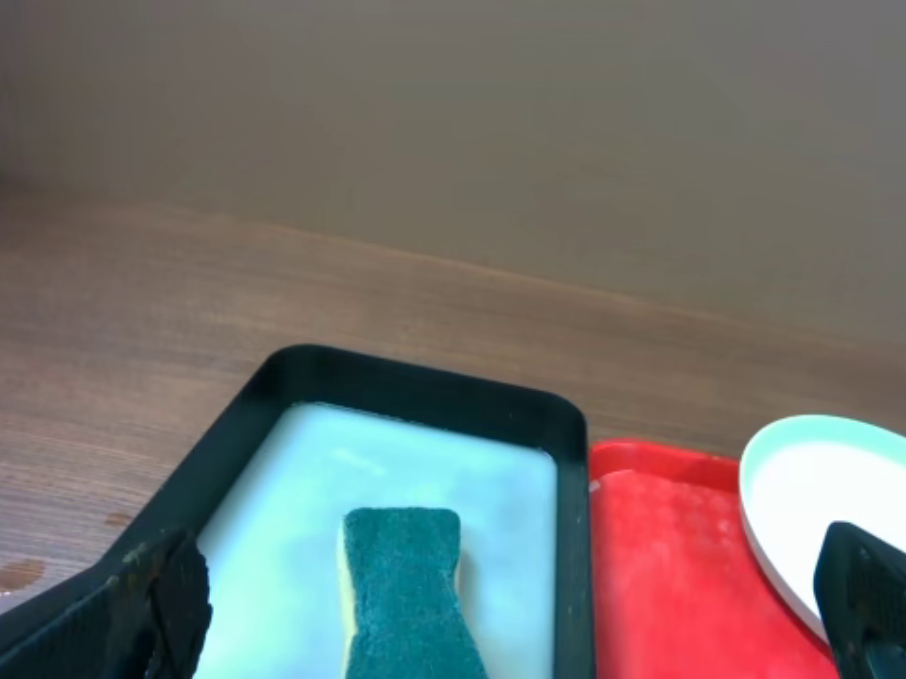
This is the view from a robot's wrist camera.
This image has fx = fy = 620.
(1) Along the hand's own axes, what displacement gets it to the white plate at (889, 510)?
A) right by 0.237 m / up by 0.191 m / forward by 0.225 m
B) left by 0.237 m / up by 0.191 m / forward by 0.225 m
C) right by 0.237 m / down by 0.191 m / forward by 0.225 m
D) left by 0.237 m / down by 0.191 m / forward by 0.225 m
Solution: C
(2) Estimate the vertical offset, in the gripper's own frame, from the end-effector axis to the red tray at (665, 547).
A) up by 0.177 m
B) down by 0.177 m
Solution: B
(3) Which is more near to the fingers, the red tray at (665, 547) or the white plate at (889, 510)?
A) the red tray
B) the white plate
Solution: A
